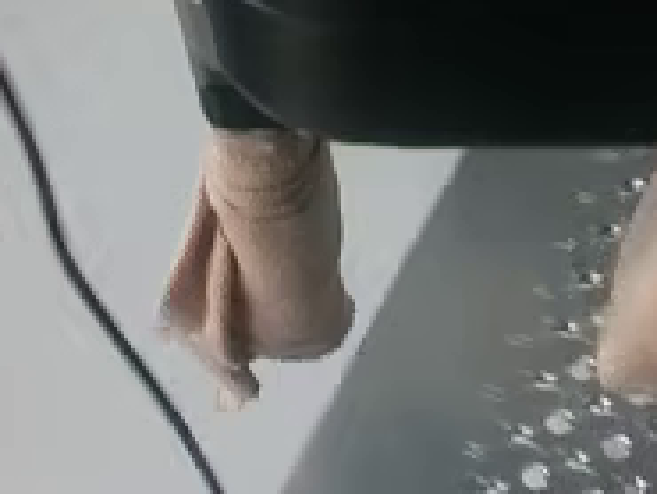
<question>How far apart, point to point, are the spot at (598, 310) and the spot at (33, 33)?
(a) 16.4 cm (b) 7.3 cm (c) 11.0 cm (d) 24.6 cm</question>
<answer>(d)</answer>
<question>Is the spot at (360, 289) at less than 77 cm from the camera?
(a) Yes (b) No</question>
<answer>(a)</answer>
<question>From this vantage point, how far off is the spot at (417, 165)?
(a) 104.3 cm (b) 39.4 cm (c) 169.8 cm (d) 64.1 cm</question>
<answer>(b)</answer>
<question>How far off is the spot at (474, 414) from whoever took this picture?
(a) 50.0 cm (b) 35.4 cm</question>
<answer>(b)</answer>
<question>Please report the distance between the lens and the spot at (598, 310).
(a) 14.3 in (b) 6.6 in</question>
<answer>(a)</answer>
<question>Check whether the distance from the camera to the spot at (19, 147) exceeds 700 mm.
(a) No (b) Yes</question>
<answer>(a)</answer>
